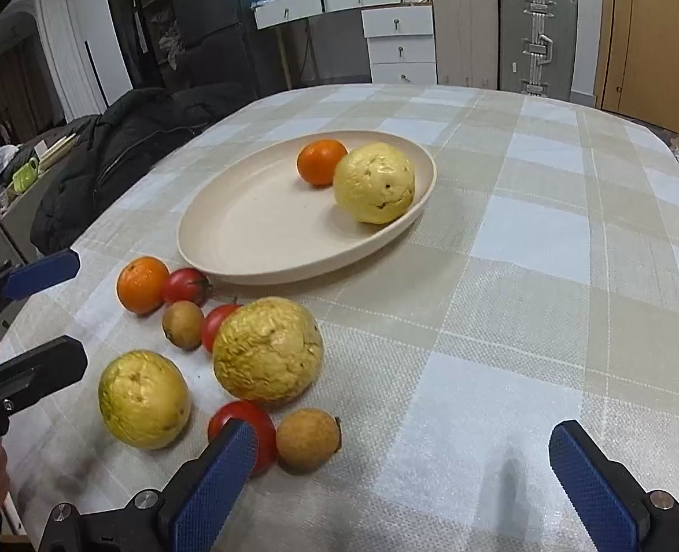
Prompt: From the camera, how far is the beige plate at x=237, y=227? [inches] Leave out the unit.
Response: 11.1

Prompt: Let me know the depth of the spot at x=317, y=342. [inches] Leave out the unit.
Response: 6.1

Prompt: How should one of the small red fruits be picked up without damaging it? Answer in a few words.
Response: Grip it gently, without squeezing

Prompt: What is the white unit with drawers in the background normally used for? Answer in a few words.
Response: Storing small items

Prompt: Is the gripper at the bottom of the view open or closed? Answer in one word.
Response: Open

